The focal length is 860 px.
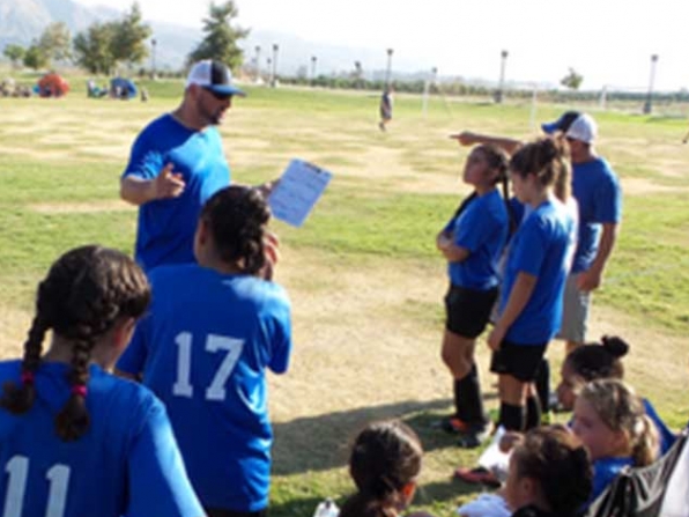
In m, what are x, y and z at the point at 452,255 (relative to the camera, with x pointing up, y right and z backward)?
(0.02, 0.66, -5.26)

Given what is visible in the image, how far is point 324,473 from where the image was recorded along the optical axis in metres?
5.10

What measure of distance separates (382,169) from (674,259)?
979cm

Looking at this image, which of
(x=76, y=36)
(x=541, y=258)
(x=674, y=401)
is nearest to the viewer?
(x=541, y=258)

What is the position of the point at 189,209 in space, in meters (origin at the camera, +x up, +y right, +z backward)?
(0.25, -0.80, -4.39)

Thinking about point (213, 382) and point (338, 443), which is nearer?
point (213, 382)

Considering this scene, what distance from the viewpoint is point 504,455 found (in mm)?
3689

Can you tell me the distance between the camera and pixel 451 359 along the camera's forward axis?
5.50 meters

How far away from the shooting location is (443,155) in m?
25.1

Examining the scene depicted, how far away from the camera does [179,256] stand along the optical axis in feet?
14.5

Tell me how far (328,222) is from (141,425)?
11375 millimetres

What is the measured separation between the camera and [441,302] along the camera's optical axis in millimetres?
9097

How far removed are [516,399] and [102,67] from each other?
232 feet

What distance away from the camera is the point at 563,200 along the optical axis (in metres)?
4.85

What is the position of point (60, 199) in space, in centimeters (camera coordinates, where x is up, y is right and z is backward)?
(96, -464, -1394)

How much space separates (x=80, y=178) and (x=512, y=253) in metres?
13.0

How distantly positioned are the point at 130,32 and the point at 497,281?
229 ft

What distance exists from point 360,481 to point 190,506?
2.60 feet

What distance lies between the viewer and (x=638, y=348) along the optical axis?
26.1 ft

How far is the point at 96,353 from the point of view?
194 cm

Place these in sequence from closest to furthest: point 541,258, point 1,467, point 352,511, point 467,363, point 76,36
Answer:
point 1,467 → point 352,511 → point 541,258 → point 467,363 → point 76,36

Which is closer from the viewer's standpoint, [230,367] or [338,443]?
[230,367]

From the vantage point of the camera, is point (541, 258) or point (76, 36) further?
point (76, 36)
